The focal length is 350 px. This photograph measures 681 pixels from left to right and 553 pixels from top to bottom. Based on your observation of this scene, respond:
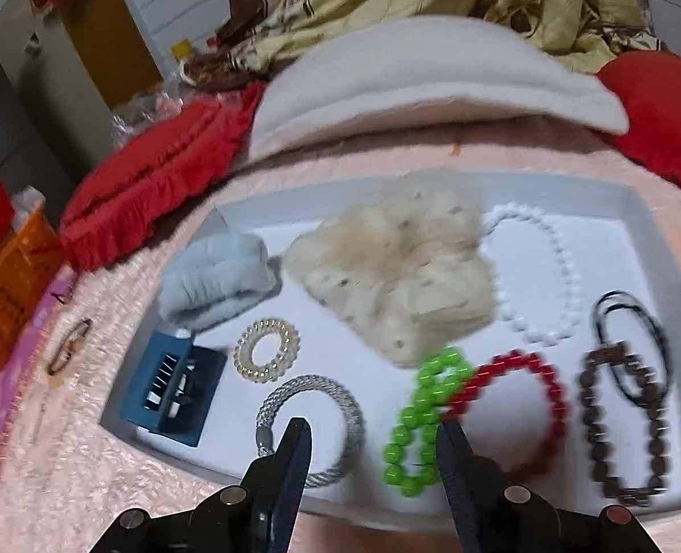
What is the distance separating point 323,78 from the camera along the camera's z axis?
32.8 centimetres

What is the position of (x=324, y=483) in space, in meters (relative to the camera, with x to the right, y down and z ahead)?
(-0.009, 0.095, 0.142)

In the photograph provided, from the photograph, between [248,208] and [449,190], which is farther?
[248,208]

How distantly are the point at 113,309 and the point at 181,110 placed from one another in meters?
0.31

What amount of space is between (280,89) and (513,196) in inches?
10.96

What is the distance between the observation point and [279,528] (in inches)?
2.68

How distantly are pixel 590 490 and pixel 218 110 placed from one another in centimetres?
49.7

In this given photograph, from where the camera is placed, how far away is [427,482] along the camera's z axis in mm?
128

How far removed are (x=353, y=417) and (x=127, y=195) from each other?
34.8 centimetres

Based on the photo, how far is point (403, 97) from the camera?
11.40 inches

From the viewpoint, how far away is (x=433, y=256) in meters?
0.18

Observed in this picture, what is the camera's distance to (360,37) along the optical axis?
0.34 metres

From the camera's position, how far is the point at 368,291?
177mm

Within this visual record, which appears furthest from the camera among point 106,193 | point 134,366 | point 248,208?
point 106,193

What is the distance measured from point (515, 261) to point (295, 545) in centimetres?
20.1

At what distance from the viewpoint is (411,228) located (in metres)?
0.19

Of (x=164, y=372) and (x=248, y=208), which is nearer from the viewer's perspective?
(x=164, y=372)

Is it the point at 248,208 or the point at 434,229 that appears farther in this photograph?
the point at 248,208

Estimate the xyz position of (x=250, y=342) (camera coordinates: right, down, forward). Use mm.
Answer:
(-57, 40, 214)

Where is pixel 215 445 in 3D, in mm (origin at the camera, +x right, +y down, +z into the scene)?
(-73, 92, 173)

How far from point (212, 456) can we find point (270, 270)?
12.5 centimetres

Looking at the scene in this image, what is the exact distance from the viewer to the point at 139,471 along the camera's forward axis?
0.578 feet

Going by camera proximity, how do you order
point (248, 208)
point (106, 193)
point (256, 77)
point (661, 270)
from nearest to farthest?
point (661, 270), point (248, 208), point (106, 193), point (256, 77)
